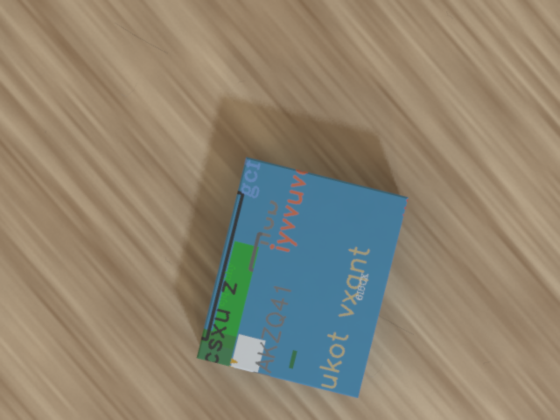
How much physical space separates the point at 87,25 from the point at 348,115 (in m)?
0.122

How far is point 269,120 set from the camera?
43.5 centimetres

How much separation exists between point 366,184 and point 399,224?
33mm

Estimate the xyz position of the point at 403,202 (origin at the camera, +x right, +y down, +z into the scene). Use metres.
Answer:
(0.051, -0.003, 0.409)

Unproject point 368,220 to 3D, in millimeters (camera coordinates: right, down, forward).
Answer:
(37, 4, 409)

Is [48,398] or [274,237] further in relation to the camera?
[48,398]

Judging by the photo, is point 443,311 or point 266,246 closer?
point 266,246

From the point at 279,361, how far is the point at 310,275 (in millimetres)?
38

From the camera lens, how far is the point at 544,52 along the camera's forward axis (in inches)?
17.11

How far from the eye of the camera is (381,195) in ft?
1.343

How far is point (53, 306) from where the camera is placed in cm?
43.6

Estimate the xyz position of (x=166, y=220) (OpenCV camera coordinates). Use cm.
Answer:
(-5.0, 0.5, 43.6)

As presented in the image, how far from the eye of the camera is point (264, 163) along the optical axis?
409 mm

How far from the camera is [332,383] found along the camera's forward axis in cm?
41.0

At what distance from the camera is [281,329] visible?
1.345 feet

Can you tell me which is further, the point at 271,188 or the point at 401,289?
the point at 401,289

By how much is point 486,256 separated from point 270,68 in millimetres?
126

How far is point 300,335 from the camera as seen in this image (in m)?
0.410

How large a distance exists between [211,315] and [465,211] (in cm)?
12.1

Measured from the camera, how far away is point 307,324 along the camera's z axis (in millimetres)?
410

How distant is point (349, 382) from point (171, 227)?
0.104 m
